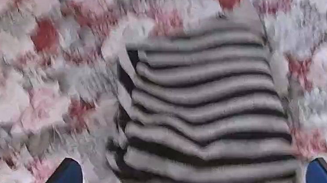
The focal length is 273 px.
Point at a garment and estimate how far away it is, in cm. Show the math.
Pixel: (202, 114)
Opposite edges: (118, 109), (280, 96)
Apparent size = √((280 − 118)² + (109 − 96)²) = 163 px
Actual size ≈ 18.9 cm
Depth = focal length × actual size / apparent size = 273 × 18.9 / 163 = 31.7 cm
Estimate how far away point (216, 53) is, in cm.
34.7
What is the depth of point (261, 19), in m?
0.391
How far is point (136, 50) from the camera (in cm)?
36.1
